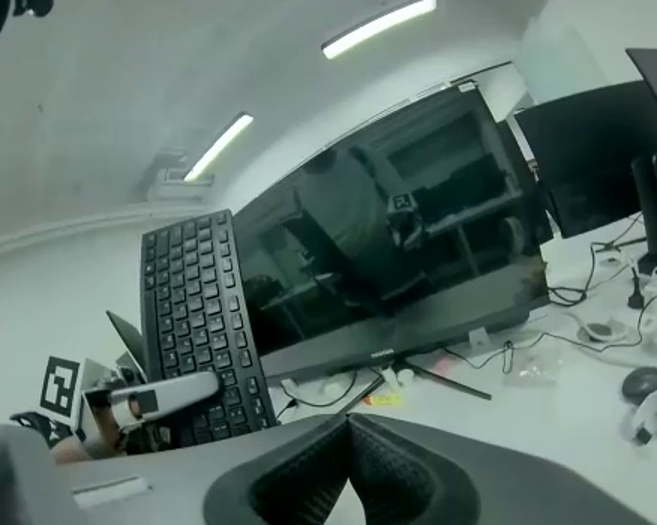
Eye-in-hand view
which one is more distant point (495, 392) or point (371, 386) point (371, 386)
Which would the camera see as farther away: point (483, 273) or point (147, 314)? point (483, 273)
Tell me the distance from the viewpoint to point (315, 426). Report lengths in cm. about 8.5 centimetres
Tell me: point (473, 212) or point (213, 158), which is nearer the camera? point (473, 212)
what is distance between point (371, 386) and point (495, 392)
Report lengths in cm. about 25.4 centimetres
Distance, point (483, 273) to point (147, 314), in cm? about 45.5 centimetres
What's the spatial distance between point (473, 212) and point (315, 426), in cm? about 33.6 centimetres
